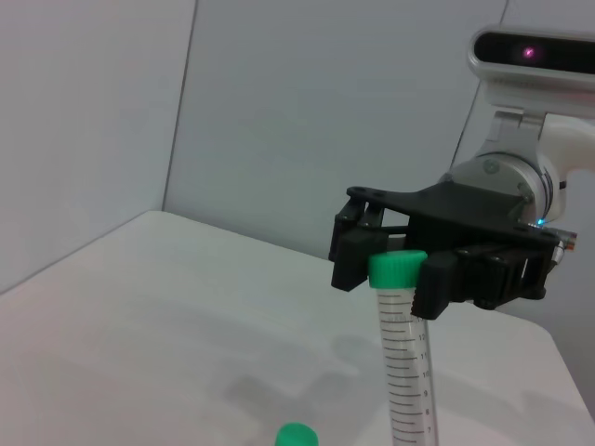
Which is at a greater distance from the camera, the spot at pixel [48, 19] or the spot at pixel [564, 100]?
the spot at pixel [48, 19]
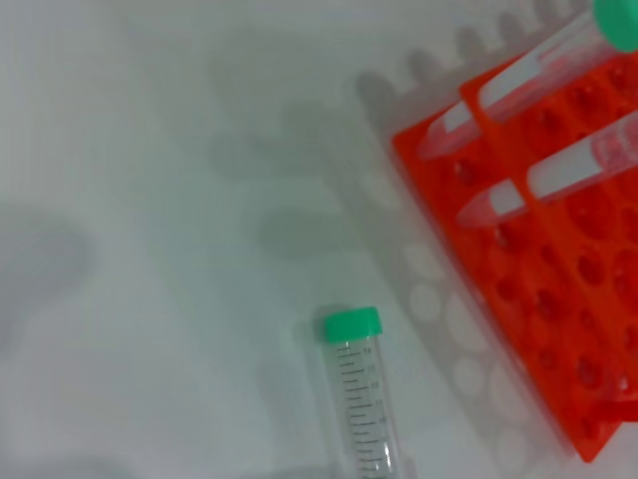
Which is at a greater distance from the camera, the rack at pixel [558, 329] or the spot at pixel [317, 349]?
the rack at pixel [558, 329]
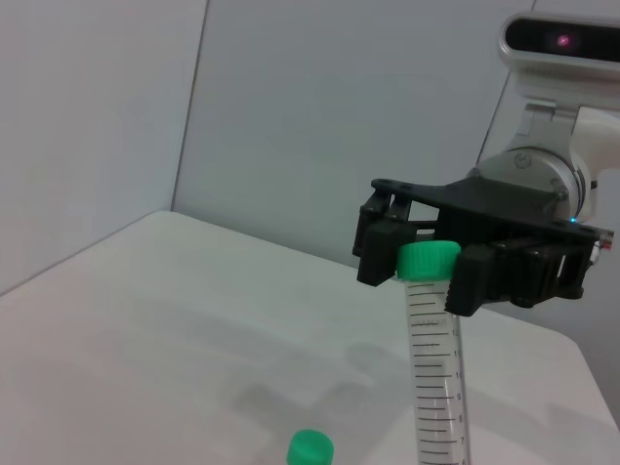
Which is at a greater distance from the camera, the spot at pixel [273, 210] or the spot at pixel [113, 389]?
the spot at pixel [273, 210]
